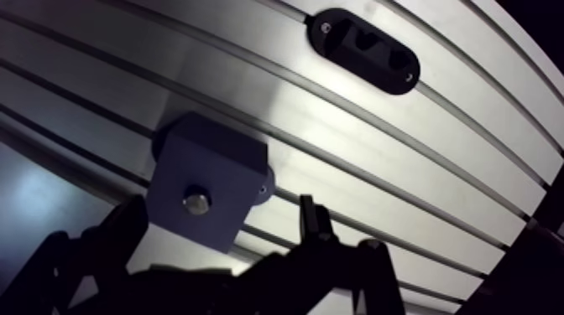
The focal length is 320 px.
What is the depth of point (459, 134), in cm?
28.3
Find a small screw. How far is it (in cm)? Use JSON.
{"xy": [326, 26], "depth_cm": 23.9}
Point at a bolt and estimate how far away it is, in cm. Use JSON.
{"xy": [196, 203], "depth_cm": 21.6}
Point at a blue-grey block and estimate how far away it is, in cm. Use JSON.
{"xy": [212, 158], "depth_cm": 21.4}
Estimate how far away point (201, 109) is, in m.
0.270
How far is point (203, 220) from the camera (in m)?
0.229
